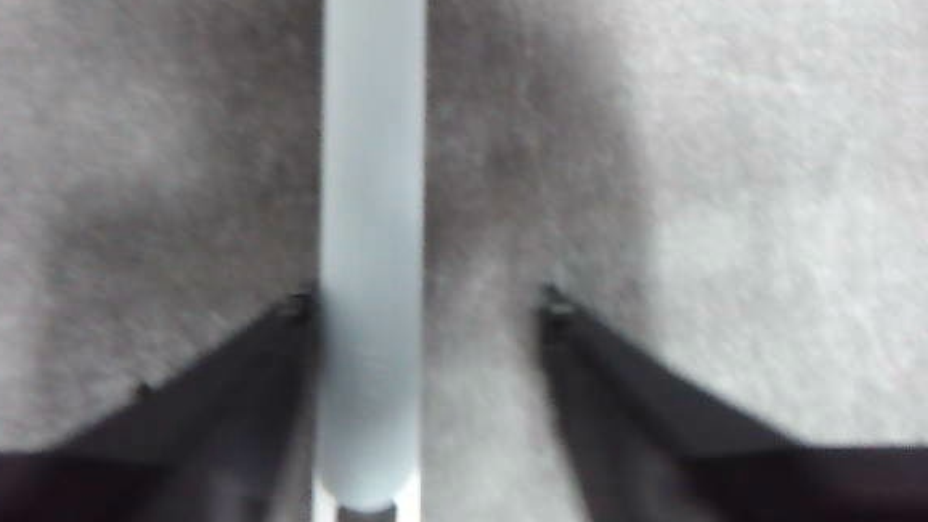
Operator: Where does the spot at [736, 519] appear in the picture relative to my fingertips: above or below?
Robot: below
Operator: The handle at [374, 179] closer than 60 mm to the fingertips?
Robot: yes
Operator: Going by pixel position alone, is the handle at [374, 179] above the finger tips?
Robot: yes
